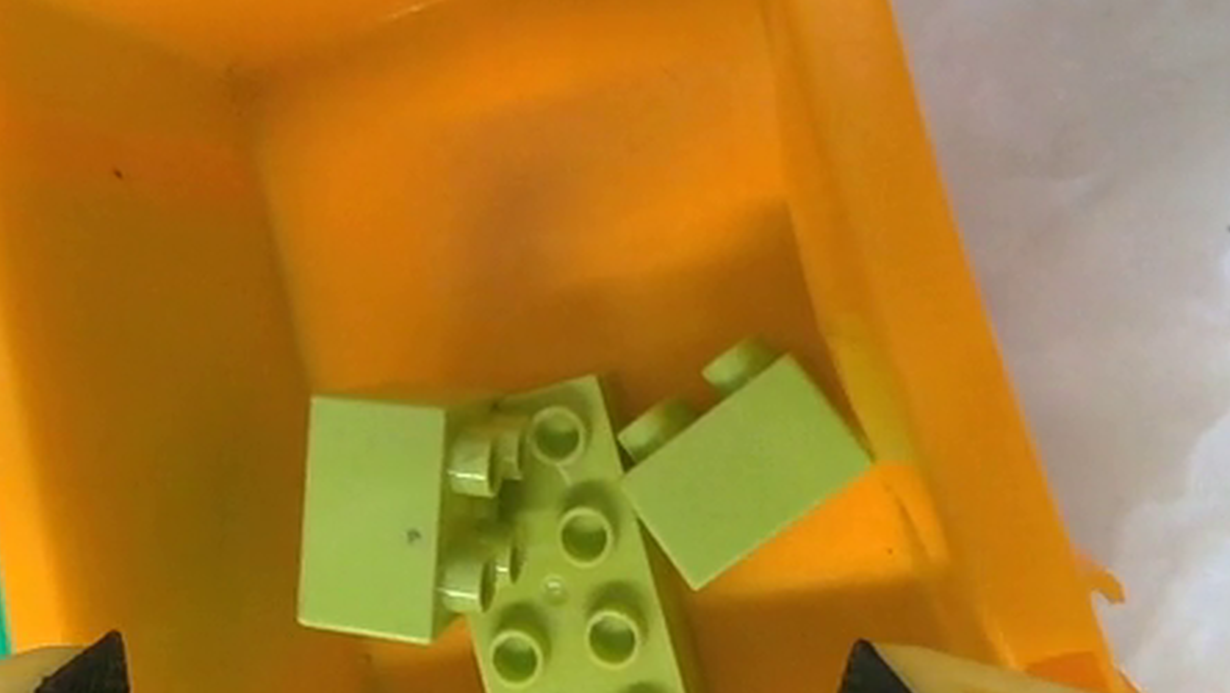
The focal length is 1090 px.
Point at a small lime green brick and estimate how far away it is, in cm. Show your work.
Position in the image: (721, 483)
Edges: (643, 523), (822, 392)
Size in pixels = √((822 − 643)² + (523 − 392)²) = 222 px
Actual size ≈ 3.1 cm
Depth = focal length × actual size ÷ size in pixels = 1090 × 3.1 ÷ 222 = 15.2 cm
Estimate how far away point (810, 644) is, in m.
0.180
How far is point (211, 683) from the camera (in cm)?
15.8
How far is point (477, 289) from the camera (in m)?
0.198
